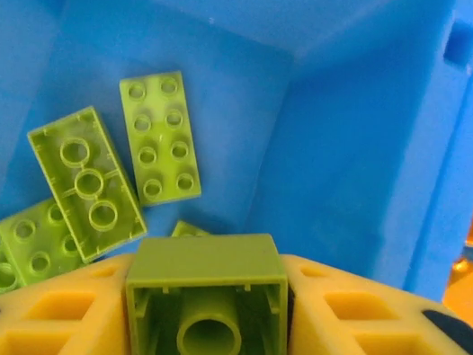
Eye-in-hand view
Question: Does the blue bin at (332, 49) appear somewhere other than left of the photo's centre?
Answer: yes

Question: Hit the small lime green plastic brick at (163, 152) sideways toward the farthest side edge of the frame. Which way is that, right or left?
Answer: right

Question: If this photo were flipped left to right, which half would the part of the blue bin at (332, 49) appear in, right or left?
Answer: left

